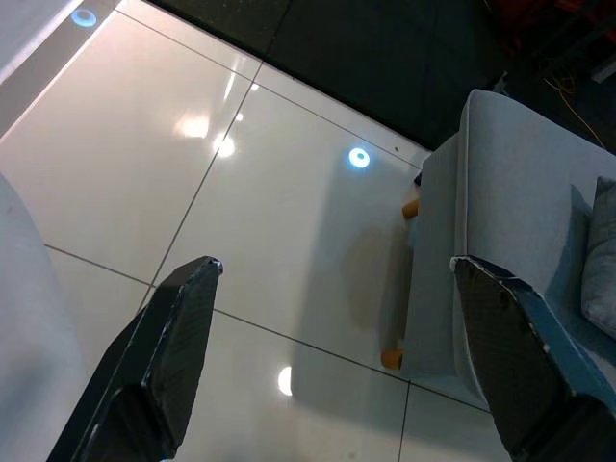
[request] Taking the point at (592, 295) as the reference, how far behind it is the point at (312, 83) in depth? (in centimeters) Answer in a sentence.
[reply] The depth gap between the point at (592, 295) and the farther point at (312, 83) is 55.8 cm.
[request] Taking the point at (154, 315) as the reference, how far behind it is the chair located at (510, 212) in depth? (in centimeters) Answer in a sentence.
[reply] The depth gap between the point at (154, 315) and the farther chair located at (510, 212) is 54.3 cm.
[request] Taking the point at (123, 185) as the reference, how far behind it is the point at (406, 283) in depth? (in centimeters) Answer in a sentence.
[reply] The depth gap between the point at (123, 185) and the farther point at (406, 283) is 16.3 cm.
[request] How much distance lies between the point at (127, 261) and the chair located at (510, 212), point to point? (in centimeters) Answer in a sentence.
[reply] The segment joining the point at (127, 261) and the chair located at (510, 212) has a length of 66.8 cm.
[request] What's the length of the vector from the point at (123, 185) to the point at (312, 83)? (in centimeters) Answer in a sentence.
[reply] The point at (123, 185) and the point at (312, 83) sit about 60.5 cm from each other.
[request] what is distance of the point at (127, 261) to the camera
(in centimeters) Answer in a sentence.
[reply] The point at (127, 261) sits 71.4 cm from the camera.
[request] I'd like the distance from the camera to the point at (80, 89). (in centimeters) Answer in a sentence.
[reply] Seen from the camera, the point at (80, 89) lies at a depth of 81.3 cm.
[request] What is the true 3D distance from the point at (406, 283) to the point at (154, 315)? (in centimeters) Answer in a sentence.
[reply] Between the point at (406, 283) and the point at (154, 315), the distance is 90.5 cm.
